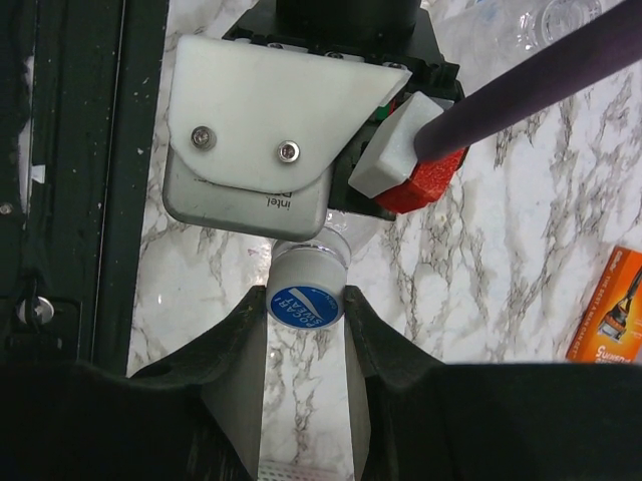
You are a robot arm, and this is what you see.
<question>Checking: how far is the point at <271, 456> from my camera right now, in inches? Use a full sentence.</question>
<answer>The camera is separated from the point at <271, 456> by 18.7 inches.</answer>
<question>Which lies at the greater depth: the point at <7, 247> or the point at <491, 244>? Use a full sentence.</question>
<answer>Measured from the camera, the farther of the point at <7, 247> and the point at <491, 244> is the point at <491, 244>.</answer>
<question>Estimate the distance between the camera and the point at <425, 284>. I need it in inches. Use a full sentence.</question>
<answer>In camera coordinates, the point at <425, 284> has a depth of 18.8 inches.</answer>
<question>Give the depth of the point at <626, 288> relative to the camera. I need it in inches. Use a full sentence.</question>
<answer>The point at <626, 288> has a depth from the camera of 21.2 inches.</answer>
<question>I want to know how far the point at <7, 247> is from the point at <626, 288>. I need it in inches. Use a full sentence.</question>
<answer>The vector from the point at <7, 247> to the point at <626, 288> has a length of 28.9 inches.</answer>
